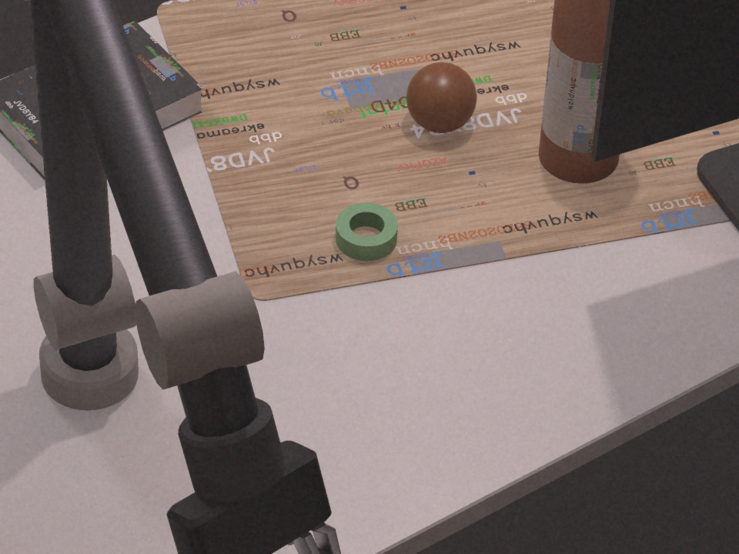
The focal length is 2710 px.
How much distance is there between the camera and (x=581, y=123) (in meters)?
2.478

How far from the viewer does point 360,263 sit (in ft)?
8.044

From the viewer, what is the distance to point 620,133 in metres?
2.338

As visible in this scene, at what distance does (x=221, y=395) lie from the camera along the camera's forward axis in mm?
1837

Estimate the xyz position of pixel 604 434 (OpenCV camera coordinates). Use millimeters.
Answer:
(201, 135, 2323)

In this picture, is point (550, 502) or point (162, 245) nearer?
point (162, 245)

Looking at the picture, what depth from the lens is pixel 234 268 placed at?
2445 mm

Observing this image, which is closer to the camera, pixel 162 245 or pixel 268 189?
pixel 162 245

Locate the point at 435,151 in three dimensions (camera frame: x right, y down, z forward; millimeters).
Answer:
(62, -119, 2557)

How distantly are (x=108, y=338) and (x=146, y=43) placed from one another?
416 mm

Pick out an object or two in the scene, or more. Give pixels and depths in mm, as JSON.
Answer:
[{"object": "ball", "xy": [441, 97], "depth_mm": 2526}]

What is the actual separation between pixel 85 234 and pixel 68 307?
8.2 centimetres

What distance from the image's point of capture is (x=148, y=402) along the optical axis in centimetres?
233.1

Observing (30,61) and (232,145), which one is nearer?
(232,145)

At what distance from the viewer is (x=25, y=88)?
255.5 centimetres

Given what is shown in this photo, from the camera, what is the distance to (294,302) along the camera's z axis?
2.419 metres

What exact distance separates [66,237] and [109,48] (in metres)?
0.296

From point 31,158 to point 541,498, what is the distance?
34.22 inches
